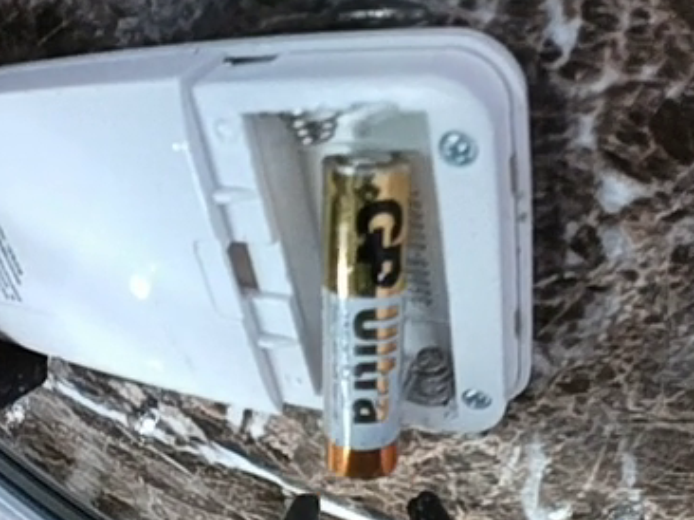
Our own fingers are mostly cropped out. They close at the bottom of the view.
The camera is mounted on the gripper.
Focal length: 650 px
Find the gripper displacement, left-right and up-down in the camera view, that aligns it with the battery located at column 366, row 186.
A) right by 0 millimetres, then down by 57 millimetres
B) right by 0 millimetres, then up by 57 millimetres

B) right by 0 millimetres, then up by 57 millimetres

